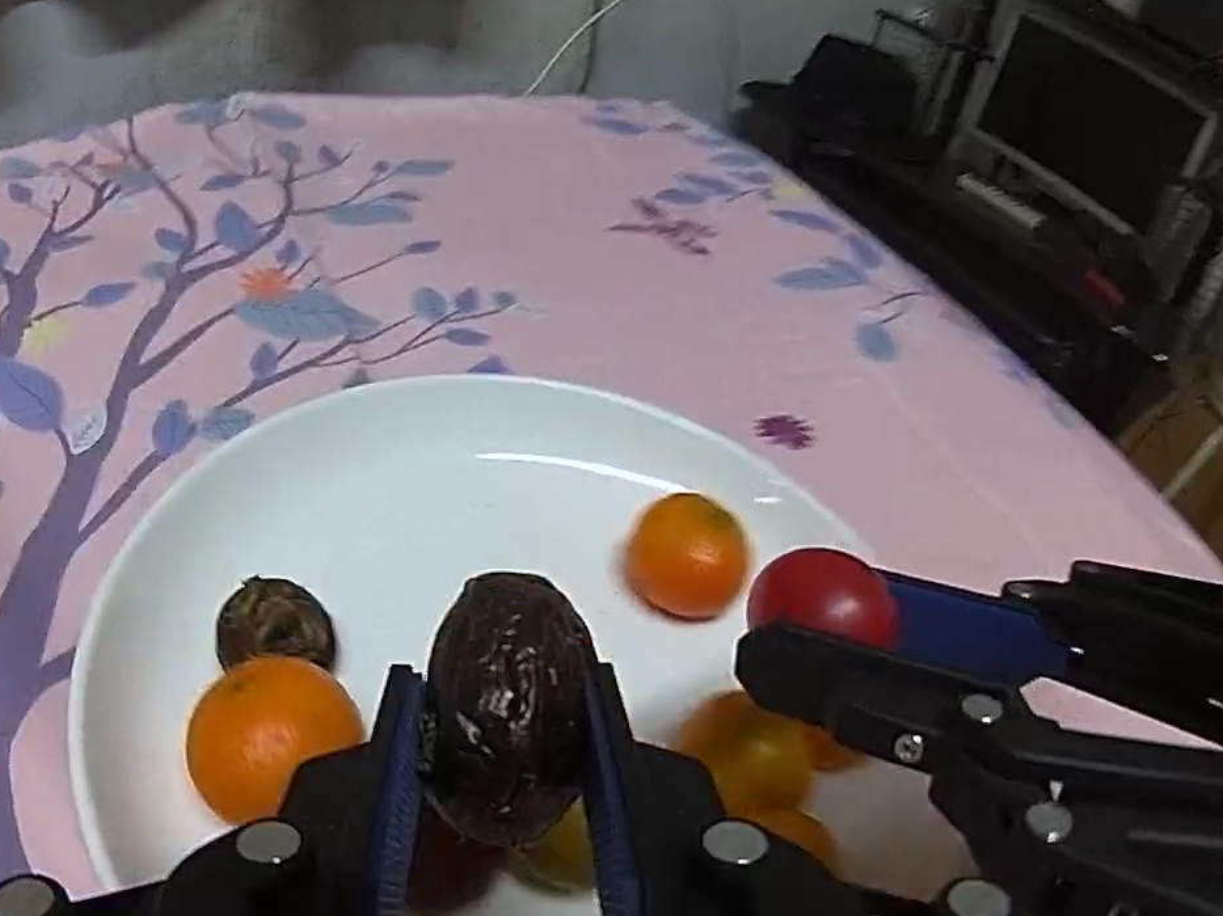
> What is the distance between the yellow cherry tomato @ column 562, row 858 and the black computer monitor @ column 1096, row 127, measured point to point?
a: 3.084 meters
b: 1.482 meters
b
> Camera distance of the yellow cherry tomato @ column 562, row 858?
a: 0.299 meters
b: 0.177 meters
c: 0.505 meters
b
